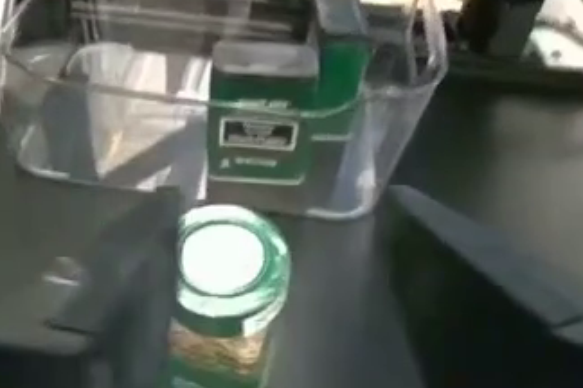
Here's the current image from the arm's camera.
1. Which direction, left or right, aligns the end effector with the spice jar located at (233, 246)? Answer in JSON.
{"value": "left"}
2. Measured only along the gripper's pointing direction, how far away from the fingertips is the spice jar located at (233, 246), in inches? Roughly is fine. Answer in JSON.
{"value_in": 3}
